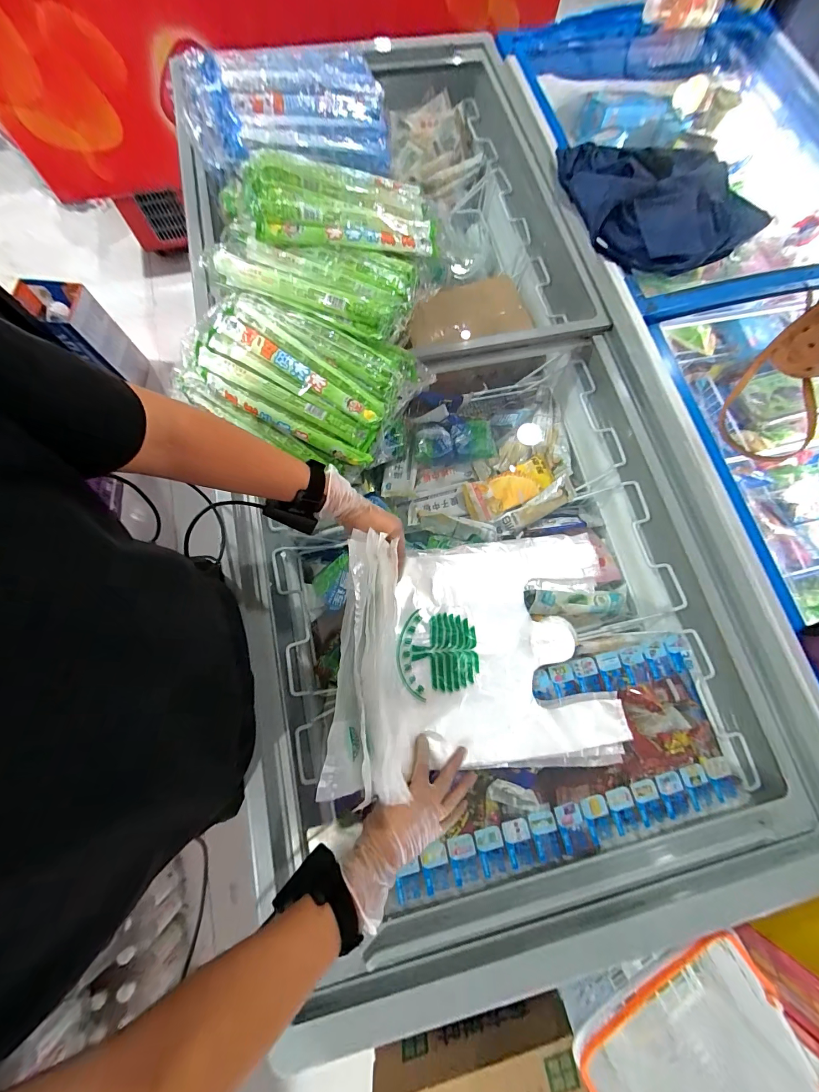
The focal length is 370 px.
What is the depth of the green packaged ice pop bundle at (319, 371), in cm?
56.8
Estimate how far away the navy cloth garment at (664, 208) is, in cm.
76.9
